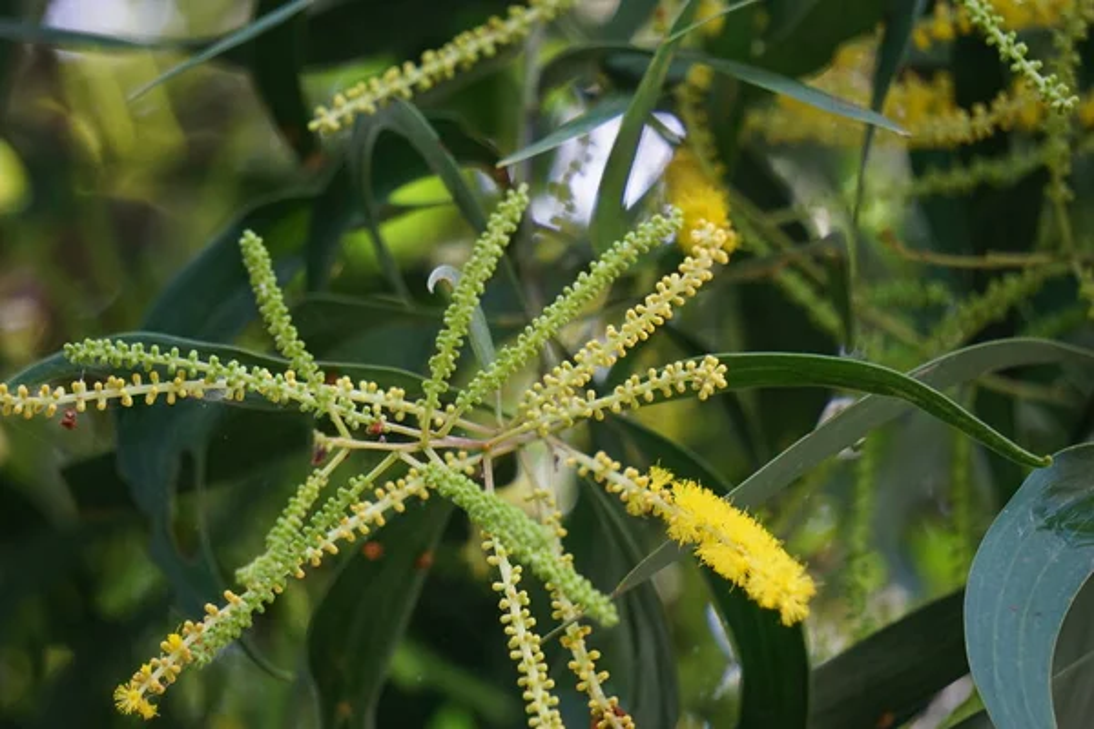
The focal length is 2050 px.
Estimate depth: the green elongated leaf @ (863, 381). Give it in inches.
12.8
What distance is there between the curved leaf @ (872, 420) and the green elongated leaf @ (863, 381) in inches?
0.6
